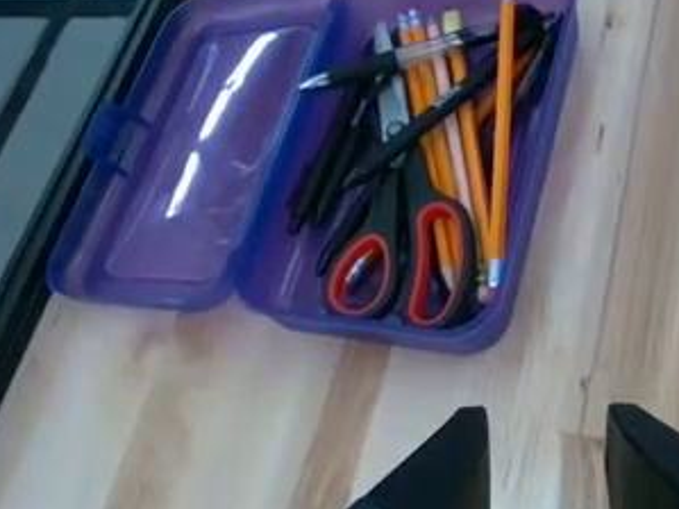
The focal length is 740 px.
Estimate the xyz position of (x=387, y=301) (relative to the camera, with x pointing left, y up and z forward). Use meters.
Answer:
(-0.023, -0.022, 0.344)

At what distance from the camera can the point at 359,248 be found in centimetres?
36.8

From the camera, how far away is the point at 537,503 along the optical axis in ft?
0.97

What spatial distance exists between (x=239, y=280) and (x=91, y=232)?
14.4 cm

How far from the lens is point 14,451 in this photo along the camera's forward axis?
0.43 meters

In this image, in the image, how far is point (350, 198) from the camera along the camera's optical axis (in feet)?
1.34

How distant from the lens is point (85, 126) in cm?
50.3

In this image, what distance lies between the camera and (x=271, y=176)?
0.40m

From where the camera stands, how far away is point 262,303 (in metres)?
0.38

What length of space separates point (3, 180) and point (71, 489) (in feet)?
5.82

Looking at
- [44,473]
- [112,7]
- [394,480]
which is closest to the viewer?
[394,480]

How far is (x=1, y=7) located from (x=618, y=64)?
2359 mm

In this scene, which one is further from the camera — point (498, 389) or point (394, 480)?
point (498, 389)

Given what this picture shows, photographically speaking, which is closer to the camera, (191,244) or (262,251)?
(262,251)

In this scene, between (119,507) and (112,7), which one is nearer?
(119,507)

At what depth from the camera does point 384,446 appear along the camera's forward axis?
339 millimetres

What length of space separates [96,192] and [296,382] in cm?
19.7

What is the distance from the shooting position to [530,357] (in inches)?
12.89

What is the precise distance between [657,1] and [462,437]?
0.38 metres

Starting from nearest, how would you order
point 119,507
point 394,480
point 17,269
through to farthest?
point 394,480
point 119,507
point 17,269

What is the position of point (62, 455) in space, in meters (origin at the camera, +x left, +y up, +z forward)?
(0.143, -0.107, 0.416)

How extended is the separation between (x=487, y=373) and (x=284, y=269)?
0.410 ft

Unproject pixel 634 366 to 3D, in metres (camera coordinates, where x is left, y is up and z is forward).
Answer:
(-0.129, -0.049, 0.304)
